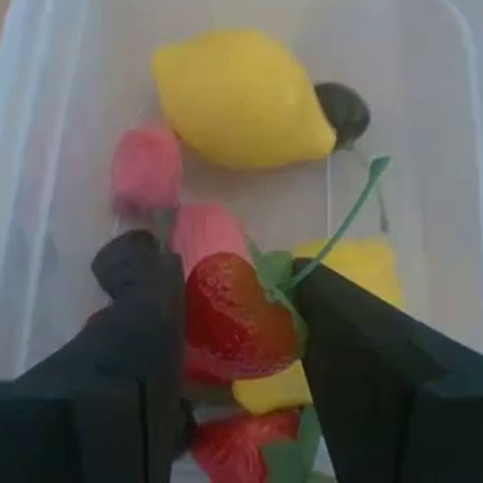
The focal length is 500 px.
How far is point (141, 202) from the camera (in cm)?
15.9
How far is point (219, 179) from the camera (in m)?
0.18
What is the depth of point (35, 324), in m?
0.16
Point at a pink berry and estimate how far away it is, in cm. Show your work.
Location: (145, 170)
Edges: (146, 126), (146, 216)
Apparent size = 216 - 126 = 90 px
Physical size ≈ 2.9 cm
Distance = focal length * physical size / apparent size = 500 * 2.9 / 90 = 16.1 cm
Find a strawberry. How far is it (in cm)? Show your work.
Location: (240, 332)
Edges: (243, 259), (243, 378)
Apparent size = 378 - 259 = 119 px
Physical size ≈ 2.3 cm
Distance = focal length * physical size / apparent size = 500 * 2.3 / 119 = 9.7 cm
